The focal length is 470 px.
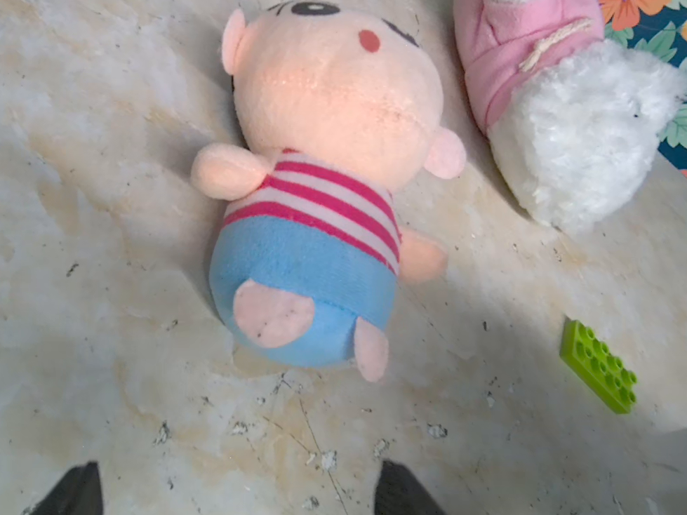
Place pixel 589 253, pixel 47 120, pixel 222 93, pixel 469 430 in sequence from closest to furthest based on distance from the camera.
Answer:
pixel 47 120 → pixel 222 93 → pixel 469 430 → pixel 589 253

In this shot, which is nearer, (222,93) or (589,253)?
(222,93)

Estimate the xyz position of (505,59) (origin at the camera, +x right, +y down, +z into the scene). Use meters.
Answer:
(0.115, -0.137, 0.370)

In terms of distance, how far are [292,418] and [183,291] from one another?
79 millimetres

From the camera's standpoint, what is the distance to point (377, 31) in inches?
8.58

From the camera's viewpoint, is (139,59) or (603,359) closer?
(139,59)

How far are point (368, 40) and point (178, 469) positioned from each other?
0.193 metres

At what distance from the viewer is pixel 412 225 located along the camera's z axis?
33.2cm

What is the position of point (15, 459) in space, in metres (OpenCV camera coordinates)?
(-0.121, 0.070, 0.158)

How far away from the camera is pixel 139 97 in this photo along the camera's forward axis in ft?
0.754

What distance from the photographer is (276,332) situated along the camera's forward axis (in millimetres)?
174

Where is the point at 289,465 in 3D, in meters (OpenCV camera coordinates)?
(-0.027, 0.091, 0.227)

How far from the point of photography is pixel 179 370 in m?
0.206

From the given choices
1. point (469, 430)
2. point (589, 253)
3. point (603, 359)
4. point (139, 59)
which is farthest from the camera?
point (589, 253)

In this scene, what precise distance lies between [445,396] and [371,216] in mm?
141

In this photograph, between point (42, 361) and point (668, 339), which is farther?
point (668, 339)

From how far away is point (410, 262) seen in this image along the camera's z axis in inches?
9.46

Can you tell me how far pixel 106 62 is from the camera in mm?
223

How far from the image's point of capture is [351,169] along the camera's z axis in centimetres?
20.8

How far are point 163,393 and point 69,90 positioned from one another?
5.71 inches

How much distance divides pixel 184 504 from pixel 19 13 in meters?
0.231

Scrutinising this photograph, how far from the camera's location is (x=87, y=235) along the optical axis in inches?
7.66

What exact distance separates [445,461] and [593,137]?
210 mm
